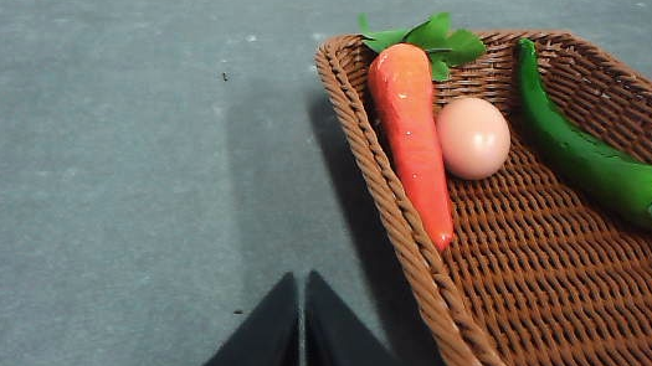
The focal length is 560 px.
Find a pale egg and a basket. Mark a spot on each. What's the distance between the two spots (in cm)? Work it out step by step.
Pale egg: pixel (472, 137), depth ≈ 31.8 cm
Basket: pixel (543, 263), depth ≈ 28.5 cm
Gap across the image ≈ 6.9 cm
Depth gap = 31.8 - 28.5 = 3.3 cm
Total distance = √(gap across the image² + depth gap²) = √(6.9² + 3.3²) = 7.6 cm
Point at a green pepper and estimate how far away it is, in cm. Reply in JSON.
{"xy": [591, 158], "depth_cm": 31.9}
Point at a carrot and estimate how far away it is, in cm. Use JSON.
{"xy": [412, 139], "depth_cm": 31.2}
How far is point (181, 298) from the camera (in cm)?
26.9
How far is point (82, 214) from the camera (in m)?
0.317
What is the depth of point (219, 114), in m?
0.413
